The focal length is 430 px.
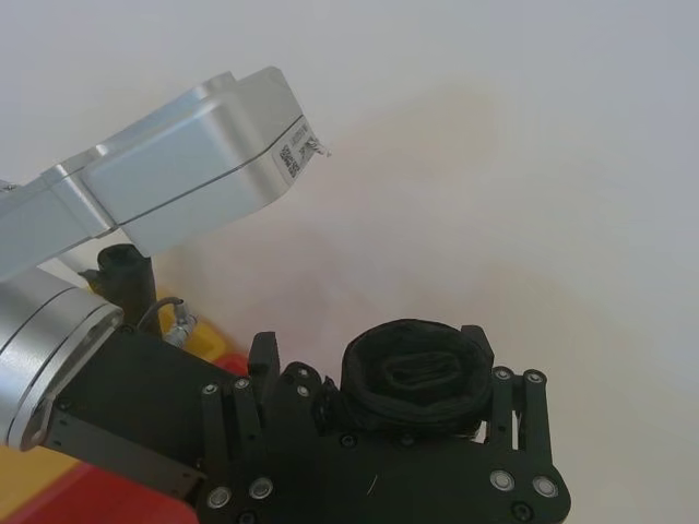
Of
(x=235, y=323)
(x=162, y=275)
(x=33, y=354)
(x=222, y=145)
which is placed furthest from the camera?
(x=162, y=275)

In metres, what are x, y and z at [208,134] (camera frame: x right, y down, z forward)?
(-0.027, -0.024, 0.080)

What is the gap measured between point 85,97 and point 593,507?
52.9 centimetres

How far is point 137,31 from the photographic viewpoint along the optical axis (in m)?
0.325

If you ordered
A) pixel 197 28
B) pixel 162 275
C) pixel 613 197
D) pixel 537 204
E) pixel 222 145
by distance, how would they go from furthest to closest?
pixel 162 275, pixel 197 28, pixel 537 204, pixel 613 197, pixel 222 145

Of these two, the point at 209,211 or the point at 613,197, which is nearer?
the point at 209,211

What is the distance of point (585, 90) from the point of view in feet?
0.591

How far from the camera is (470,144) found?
218 millimetres

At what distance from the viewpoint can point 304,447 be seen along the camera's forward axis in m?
0.112

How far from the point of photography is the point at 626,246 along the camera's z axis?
0.197 metres

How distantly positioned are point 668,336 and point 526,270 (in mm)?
71

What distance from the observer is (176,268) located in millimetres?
441

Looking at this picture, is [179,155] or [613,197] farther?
[613,197]

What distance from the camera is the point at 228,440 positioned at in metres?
0.128

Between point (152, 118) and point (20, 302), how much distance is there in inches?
3.93

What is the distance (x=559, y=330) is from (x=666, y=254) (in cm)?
6.6

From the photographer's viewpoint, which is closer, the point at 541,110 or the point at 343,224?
the point at 541,110

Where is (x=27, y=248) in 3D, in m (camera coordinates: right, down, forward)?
(-0.083, -0.003, 0.109)

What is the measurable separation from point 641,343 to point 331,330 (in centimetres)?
20.8

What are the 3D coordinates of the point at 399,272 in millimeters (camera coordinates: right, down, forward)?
(31, 7, 281)

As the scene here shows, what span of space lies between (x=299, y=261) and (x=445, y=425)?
220 millimetres

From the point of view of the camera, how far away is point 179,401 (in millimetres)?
155

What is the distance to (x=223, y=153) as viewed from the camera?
8.1 cm
